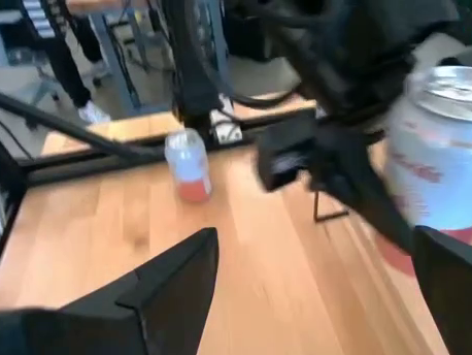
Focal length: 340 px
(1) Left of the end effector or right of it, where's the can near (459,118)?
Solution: That's right.
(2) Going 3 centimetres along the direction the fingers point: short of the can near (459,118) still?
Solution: yes
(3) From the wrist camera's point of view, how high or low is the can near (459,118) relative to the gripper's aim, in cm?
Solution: Estimate: 3.0 centimetres up.
